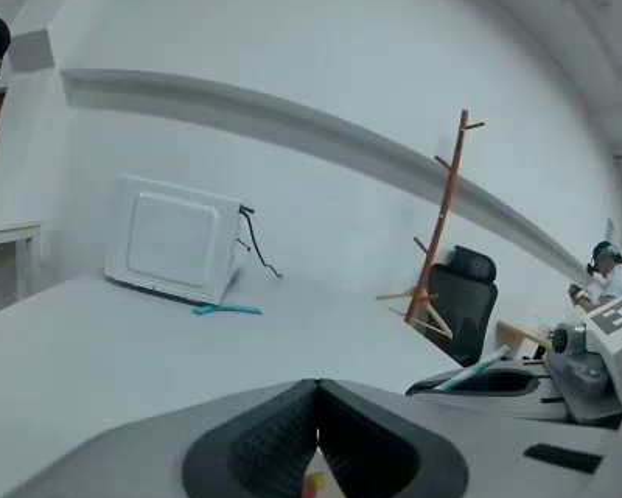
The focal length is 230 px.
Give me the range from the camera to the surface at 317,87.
It's 91.6 cm away.
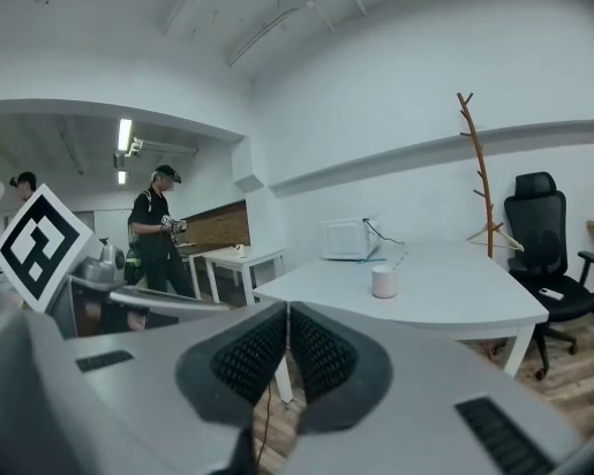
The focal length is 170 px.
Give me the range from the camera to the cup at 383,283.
It's 53.4 cm away.
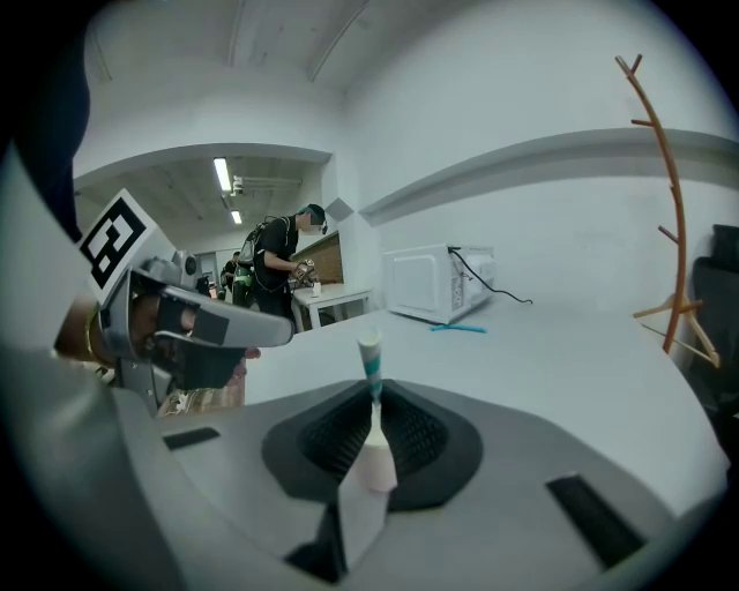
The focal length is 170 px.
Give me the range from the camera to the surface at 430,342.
It's 44.3 cm away.
